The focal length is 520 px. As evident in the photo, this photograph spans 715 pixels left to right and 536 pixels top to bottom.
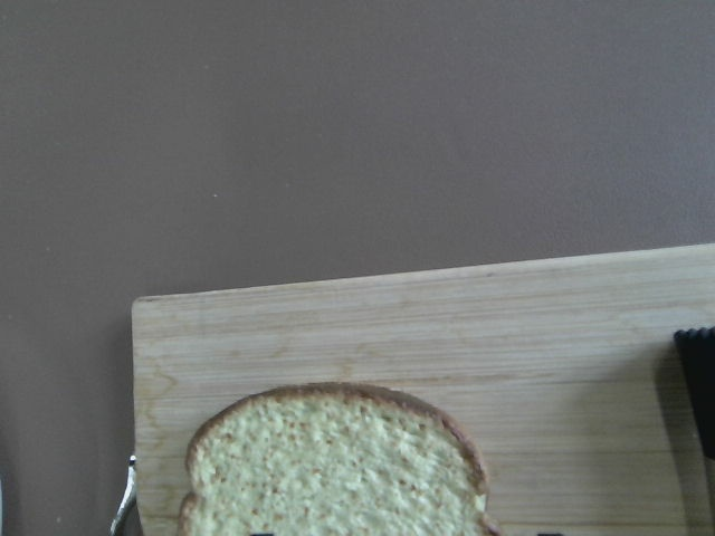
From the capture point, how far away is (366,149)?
21.5cm

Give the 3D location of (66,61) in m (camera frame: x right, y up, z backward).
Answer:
(-0.145, 0.101, -0.255)

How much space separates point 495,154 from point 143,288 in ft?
0.53

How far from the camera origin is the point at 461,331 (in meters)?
0.18

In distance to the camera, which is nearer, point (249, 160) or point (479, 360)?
point (479, 360)

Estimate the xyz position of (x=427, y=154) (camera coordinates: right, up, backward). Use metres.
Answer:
(0.028, 0.045, -0.209)

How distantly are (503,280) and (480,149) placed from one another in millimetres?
57

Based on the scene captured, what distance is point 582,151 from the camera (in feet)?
0.64

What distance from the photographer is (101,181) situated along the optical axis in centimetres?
24.3

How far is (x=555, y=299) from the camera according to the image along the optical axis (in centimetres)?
17.6

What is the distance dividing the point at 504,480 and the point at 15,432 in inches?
8.64

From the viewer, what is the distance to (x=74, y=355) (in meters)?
0.24

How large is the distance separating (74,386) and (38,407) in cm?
2.2

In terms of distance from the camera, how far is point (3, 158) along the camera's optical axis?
258 millimetres

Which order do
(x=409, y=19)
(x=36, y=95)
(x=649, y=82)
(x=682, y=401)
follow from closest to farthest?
1. (x=682, y=401)
2. (x=649, y=82)
3. (x=409, y=19)
4. (x=36, y=95)

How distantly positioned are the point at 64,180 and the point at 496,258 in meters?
0.20

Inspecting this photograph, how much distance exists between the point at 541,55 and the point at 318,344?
0.14m

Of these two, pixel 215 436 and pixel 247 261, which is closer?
pixel 215 436

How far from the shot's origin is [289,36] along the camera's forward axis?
229mm

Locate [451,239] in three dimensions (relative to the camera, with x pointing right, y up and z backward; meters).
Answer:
(0.037, 0.011, -0.203)

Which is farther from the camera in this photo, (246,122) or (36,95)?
(36,95)

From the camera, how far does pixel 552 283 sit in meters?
0.18

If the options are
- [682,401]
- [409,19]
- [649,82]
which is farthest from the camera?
[409,19]
